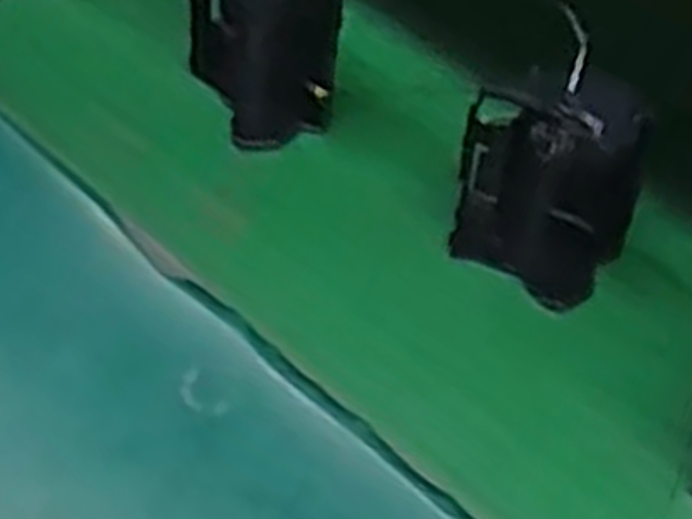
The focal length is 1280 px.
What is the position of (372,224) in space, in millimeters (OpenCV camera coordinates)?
(9, -11, 415)

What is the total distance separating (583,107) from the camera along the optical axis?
0.367 meters

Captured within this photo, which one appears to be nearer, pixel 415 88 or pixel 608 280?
pixel 608 280

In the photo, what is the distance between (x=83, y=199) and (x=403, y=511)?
145 millimetres

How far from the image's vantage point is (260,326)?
38.1 cm

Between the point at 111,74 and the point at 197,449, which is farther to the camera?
the point at 111,74

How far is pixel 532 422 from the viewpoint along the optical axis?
37.5cm

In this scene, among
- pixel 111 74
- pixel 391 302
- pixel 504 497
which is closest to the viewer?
pixel 504 497

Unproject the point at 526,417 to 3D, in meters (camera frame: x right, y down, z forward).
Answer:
(0.053, 0.046, 0.376)

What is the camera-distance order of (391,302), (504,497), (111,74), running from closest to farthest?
1. (504,497)
2. (391,302)
3. (111,74)

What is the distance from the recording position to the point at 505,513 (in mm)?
350

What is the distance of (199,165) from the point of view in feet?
1.398

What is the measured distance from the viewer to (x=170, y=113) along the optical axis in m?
0.440

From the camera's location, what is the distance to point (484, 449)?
14.35 inches

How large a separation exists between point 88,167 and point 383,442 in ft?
0.449

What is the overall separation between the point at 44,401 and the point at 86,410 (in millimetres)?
13

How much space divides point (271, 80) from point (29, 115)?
0.270 feet

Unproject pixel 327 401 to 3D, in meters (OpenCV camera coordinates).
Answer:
(-0.005, 0.041, 0.366)

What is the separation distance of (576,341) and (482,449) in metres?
0.055

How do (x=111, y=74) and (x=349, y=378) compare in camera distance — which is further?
(x=111, y=74)

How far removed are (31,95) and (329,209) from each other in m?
0.111

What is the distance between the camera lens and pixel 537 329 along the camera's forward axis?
398mm

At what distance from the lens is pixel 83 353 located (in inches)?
14.78
